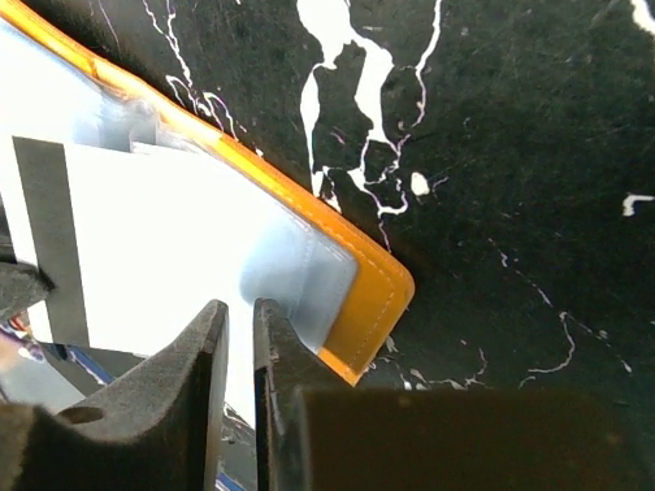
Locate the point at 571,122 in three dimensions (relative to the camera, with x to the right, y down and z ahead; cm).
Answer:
(3.5, -1.8, 8.5)

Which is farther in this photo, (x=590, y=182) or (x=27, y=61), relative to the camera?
(x=27, y=61)

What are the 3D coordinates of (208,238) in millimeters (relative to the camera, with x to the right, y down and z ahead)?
(-31, -2, 145)

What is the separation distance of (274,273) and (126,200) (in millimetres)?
45

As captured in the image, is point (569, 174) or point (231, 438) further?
point (231, 438)

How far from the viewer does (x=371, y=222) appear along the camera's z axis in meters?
0.121

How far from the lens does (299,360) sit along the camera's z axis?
98mm

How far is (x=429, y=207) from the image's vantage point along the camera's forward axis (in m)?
0.109

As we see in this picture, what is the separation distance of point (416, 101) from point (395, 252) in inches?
1.36

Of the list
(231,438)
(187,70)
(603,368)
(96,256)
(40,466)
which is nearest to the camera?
(40,466)

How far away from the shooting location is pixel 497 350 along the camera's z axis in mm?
119

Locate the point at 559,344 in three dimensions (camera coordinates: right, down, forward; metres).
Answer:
(0.042, 0.018, 0.108)

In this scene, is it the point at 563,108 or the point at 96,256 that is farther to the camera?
the point at 96,256

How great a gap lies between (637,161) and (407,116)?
0.036 meters

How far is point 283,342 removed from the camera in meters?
0.109

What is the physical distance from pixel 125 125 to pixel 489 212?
0.295 ft

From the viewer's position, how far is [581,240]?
0.310 feet

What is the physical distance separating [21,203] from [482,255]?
123mm

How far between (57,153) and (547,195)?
11.6 centimetres

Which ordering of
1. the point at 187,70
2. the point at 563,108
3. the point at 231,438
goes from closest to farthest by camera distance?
the point at 563,108
the point at 187,70
the point at 231,438

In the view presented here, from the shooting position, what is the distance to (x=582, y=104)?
8.3 centimetres

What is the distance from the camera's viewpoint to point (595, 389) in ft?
0.357

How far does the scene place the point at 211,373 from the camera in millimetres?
114
